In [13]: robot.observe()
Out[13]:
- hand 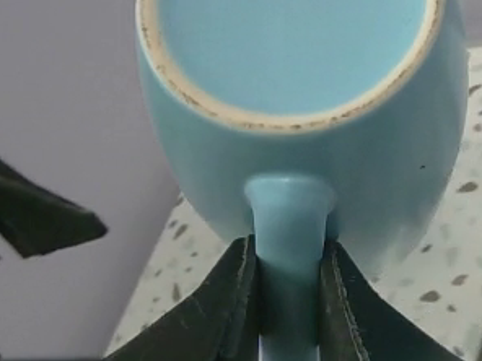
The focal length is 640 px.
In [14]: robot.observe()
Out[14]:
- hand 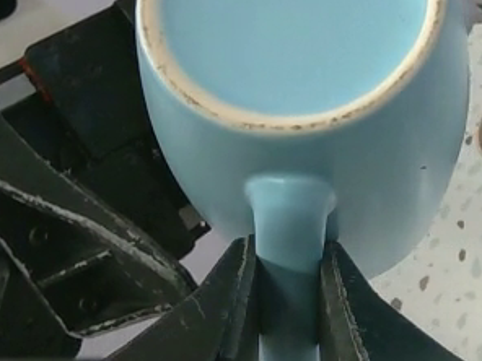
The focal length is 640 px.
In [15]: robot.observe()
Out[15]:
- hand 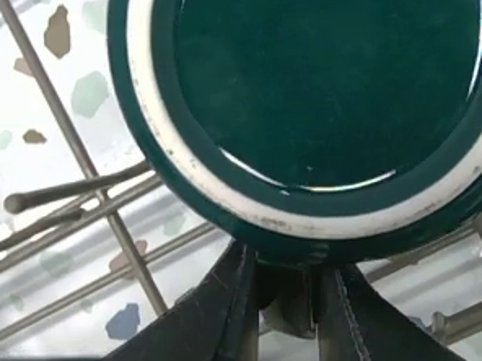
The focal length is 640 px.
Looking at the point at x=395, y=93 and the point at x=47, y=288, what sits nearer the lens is the point at x=395, y=93.
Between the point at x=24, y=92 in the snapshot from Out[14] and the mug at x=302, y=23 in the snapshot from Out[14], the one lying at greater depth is the point at x=24, y=92 in the snapshot from Out[14].
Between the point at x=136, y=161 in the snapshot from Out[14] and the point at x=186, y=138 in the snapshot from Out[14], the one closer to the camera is the point at x=186, y=138 in the snapshot from Out[14].
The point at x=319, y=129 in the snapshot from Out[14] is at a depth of 109 millimetres.
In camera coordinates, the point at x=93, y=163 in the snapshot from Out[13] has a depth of 847 millimetres.
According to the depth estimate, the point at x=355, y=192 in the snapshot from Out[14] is 124 millimetres from the camera.
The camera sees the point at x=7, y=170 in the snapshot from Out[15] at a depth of 275 millimetres.
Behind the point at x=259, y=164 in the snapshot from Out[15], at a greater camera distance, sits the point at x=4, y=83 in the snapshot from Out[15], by 157 millimetres.
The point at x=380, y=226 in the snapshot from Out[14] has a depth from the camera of 137 millimetres.
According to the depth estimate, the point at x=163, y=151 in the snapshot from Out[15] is 116 millimetres from the camera.
